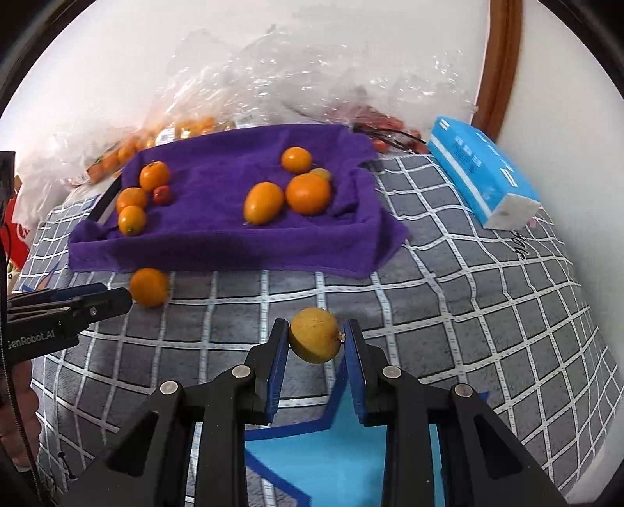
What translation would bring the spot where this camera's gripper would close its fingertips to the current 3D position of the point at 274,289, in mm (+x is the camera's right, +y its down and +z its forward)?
(-32, -19, 46)

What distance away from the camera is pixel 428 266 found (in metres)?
0.181

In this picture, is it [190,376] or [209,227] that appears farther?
[209,227]

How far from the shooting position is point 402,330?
0.149m

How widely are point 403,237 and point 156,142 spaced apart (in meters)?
0.440

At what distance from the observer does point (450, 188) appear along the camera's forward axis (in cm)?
23.3

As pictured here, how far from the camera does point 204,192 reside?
0.794 ft

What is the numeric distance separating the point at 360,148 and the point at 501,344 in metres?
0.238

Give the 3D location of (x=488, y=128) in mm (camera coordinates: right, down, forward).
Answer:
(391, -312, 376)

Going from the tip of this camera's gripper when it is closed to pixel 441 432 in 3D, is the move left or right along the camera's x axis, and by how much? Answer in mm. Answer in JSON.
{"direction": "right", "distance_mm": 42}

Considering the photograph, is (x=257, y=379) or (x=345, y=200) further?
(x=345, y=200)

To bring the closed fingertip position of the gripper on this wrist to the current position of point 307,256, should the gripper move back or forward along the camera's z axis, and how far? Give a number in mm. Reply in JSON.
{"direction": "forward", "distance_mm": 43}

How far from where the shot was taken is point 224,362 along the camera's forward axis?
142mm

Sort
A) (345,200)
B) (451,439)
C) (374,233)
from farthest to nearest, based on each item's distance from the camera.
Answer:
1. (345,200)
2. (374,233)
3. (451,439)

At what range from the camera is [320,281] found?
17.5cm

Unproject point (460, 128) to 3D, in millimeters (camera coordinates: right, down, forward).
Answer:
(180, -172, 225)

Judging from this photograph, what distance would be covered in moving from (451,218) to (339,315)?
0.495 feet

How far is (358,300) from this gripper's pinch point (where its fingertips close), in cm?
4.5

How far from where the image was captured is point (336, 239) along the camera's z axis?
0.537 ft

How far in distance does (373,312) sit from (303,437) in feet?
0.302

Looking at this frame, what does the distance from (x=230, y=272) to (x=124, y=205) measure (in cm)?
17.0

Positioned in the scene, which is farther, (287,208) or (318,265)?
(287,208)

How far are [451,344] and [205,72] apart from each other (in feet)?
1.607

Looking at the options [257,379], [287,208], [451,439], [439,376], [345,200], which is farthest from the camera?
[287,208]

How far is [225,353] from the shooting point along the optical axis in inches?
5.73

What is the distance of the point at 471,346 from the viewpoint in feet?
0.451

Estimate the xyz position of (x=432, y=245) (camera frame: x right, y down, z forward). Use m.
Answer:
(0.102, -0.017, 0.196)
